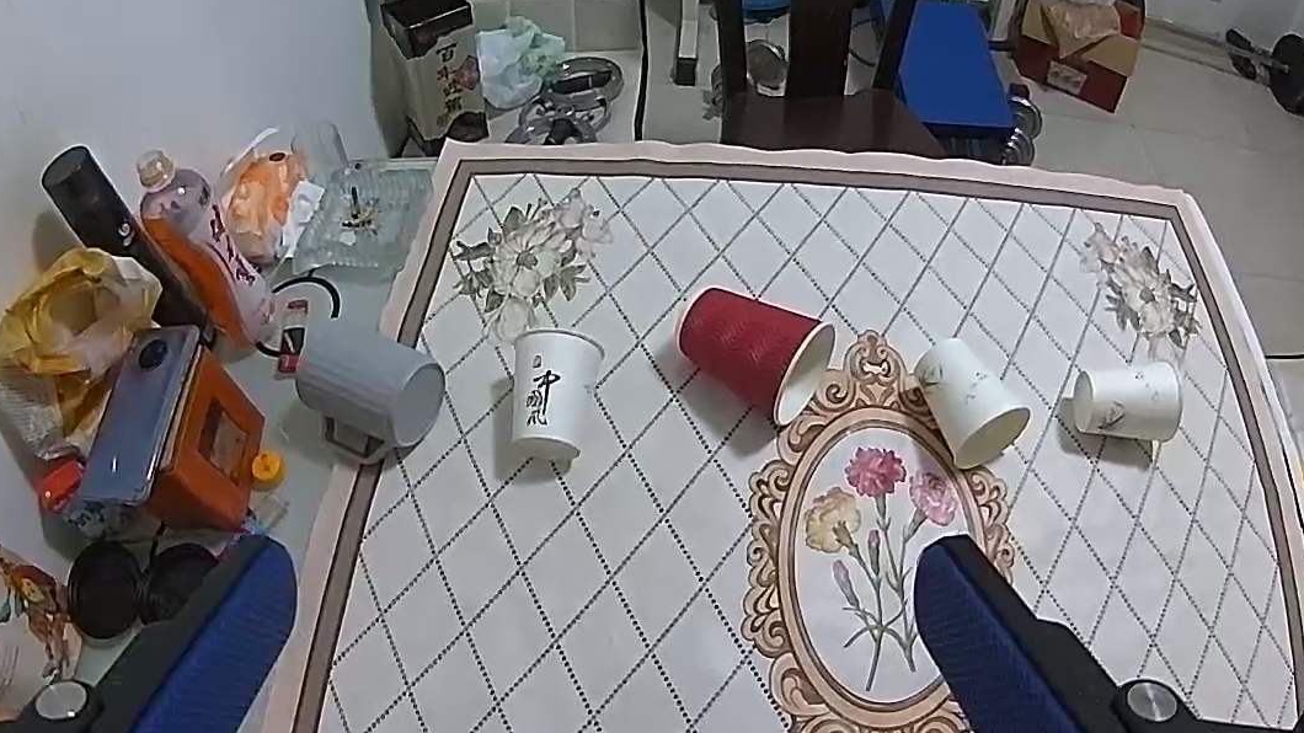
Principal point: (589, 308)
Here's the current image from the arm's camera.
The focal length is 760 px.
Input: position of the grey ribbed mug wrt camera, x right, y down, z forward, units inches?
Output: [-6.8, 2.3, 22.6]
